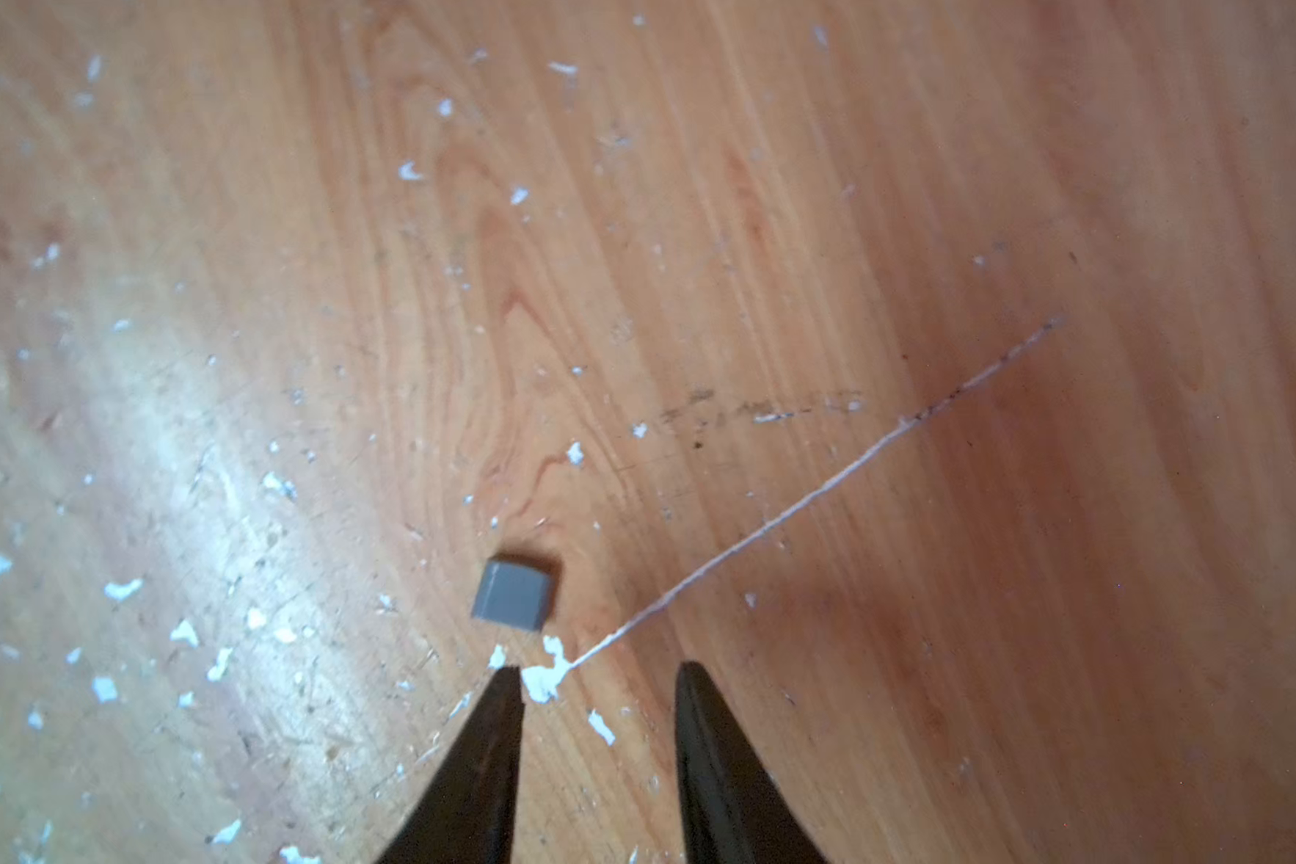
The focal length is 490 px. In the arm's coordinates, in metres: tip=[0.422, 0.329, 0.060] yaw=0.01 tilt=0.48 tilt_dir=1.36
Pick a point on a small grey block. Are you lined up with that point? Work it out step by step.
Small grey block: pixel (514, 590)
Spot straight below the gripper: (587, 611)
Gap right in the image: about -0.020 m
Gap up in the image: about 0.007 m
Image right, in the arm's axes = (cos(yaw), sin(yaw)) = (cos(0.01), sin(0.01)) = (1.000, 0.010)
Image up, in the arm's axes = (-sin(yaw), cos(yaw)) = (-0.010, 1.000)
Move = gap right * image right + gap up * image up = -0.020 * (1.000, 0.010) + 0.007 * (-0.010, 1.000) = (-0.020, 0.007) m
New position = tip + move = (0.422, 0.329) + (-0.020, 0.007) = (0.402, 0.336) m
Length of the move = sqrt((-0.020)^2 + 0.007^2) = 0.021 m
Lined up (within 0.02 m)? 0.021 >= 0.02, so no
